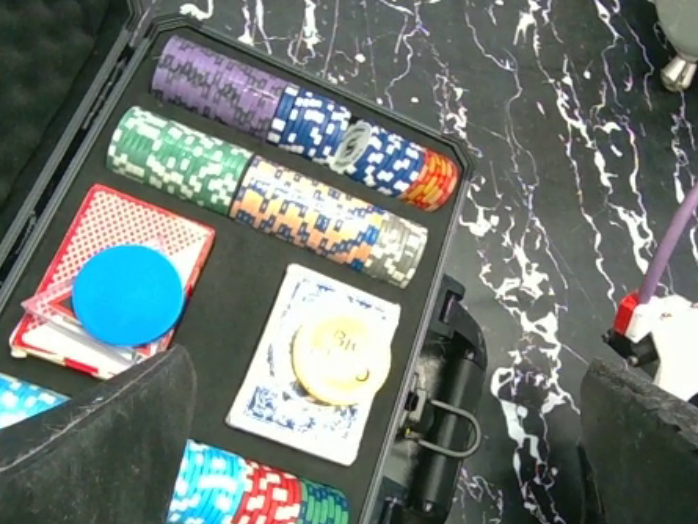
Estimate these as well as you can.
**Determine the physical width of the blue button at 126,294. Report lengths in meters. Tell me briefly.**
0.049 m or so.

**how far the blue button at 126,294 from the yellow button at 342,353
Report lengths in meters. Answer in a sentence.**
My estimate is 0.107 m.

